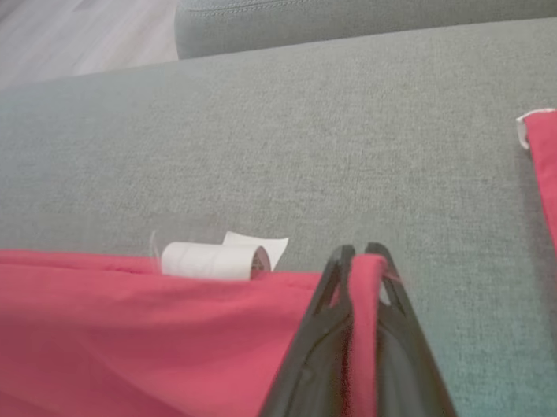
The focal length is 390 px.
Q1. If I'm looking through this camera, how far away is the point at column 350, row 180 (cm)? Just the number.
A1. 20.3

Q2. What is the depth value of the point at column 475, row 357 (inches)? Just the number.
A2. 5.2

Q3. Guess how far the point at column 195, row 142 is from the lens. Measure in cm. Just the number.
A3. 26.5

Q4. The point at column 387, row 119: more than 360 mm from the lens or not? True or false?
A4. False.

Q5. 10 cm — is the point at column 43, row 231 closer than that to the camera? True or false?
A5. False.

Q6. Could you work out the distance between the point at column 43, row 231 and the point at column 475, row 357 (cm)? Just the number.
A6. 24.7

